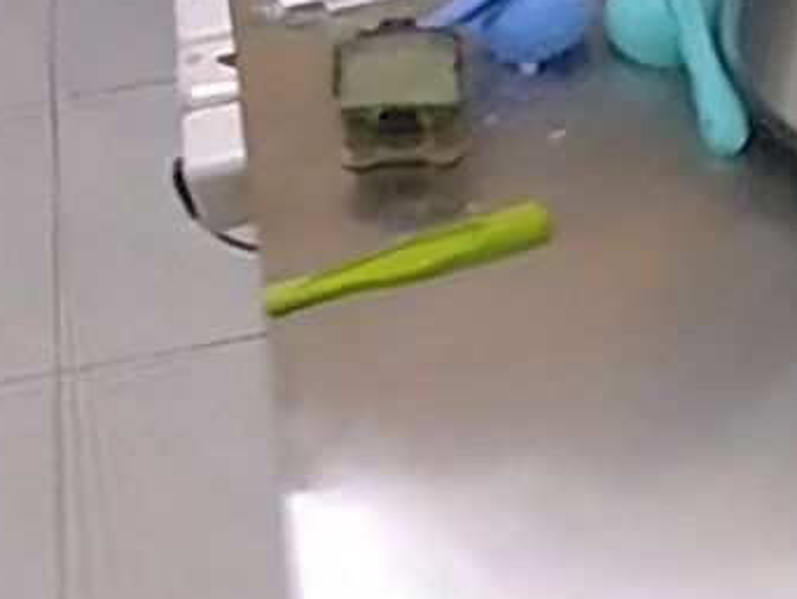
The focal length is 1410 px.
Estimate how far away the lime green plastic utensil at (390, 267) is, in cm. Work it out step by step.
Edge pixels: (262, 300), (551, 218)
Actual size: about 21.7 cm
Size in pixels = sqrt((551 - 262)^2 + (300 - 218)^2) = 300 px
Depth = focal length * actual size / size in pixels = 1410 * 21.7 / 300 = 102.0 cm
